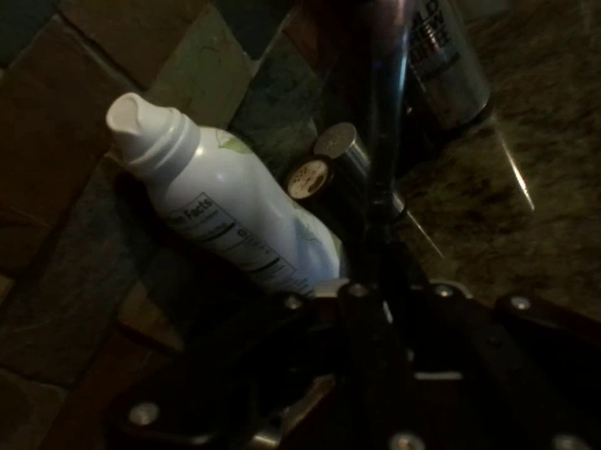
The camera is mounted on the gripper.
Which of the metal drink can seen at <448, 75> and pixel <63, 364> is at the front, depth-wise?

pixel <63, 364>

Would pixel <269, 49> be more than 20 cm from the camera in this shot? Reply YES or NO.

YES.

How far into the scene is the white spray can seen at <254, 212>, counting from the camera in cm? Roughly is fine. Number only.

21

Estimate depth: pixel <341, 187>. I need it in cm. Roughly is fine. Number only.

29

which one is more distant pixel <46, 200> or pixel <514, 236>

pixel <514, 236>

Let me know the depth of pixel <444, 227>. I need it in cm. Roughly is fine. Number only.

32

